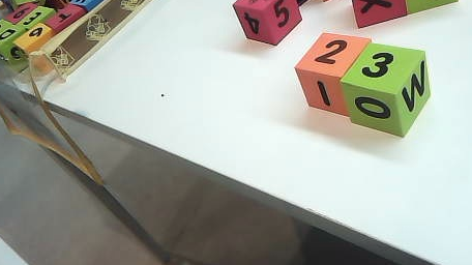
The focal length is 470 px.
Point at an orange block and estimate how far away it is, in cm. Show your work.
Pixel: (333, 53)
Opposite edges: (317, 106), (338, 34)
Apparent size = √((338 - 317)² + (106 - 34)²) = 75 px
True size ≈ 6.8 cm
Distance from the camera = focal length · true size / apparent size = 470 · 6.8 / 75 = 42.6 cm
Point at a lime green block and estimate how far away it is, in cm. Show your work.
Pixel: (386, 82)
Opposite edges: (344, 74), (428, 98)
Apparent size = √((428 - 344)² + (98 - 74)²) = 87 px
True size ≈ 7.4 cm
Distance from the camera = focal length · true size / apparent size = 470 · 7.4 / 87 = 40.0 cm
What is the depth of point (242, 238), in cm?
126.0
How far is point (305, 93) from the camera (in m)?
0.438
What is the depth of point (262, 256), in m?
1.204
